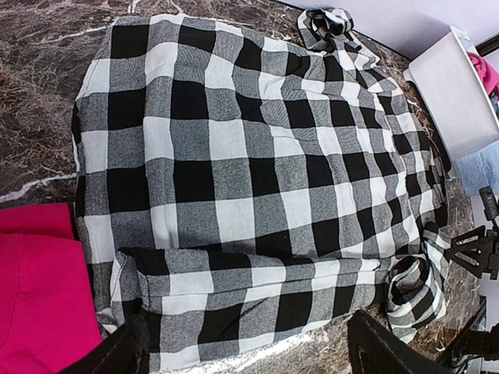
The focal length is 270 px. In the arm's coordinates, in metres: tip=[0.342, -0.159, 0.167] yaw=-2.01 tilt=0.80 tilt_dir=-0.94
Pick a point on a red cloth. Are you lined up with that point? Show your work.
Red cloth: at (49, 329)
Spot straight below the gripper: (184, 293)
Gap right in the picture ≈ -0.106 m
Gap up in the picture ≈ -0.032 m
Picture right, in the arm's axes = (cos(yaw), sin(yaw)) = (cos(-2.01), sin(-2.01)) = (-0.425, -0.905)
Picture up, in the arm's axes = (-sin(yaw), cos(yaw)) = (0.905, -0.425)
Move = gap right · picture right + gap up · picture up = -0.106 · (-0.425, -0.905) + (-0.032) · (0.905, -0.425) = (0.016, 0.110) m
Target = tip + move = (0.342, -0.159) + (0.016, 0.110) = (0.358, -0.049) m
Distance to move = √(0.016² + 0.110²) = 0.111 m
Lined up (within 0.02 m)? 0.111 ≥ 0.02, so no
